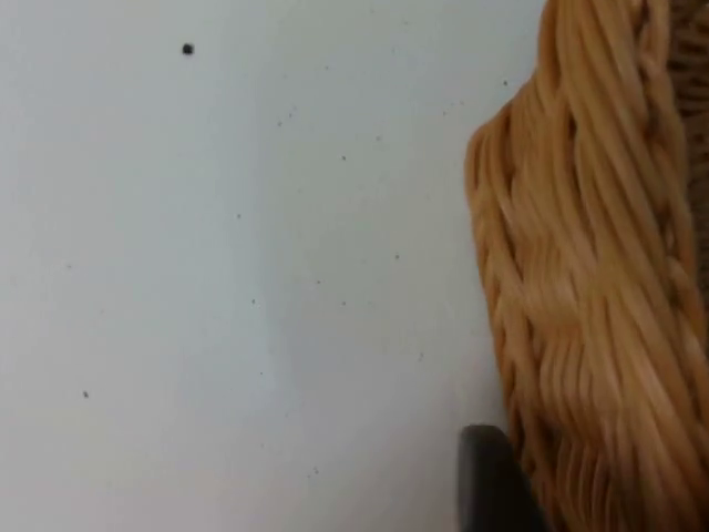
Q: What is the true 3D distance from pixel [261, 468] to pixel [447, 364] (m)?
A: roughly 0.049 metres
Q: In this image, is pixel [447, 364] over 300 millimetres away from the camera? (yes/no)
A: no
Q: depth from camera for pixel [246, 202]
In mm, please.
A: roughly 152 millimetres
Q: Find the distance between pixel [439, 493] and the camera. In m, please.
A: roughly 0.159 metres
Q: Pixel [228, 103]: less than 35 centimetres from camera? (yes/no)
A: yes
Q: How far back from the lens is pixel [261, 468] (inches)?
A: roughly 5.8 inches
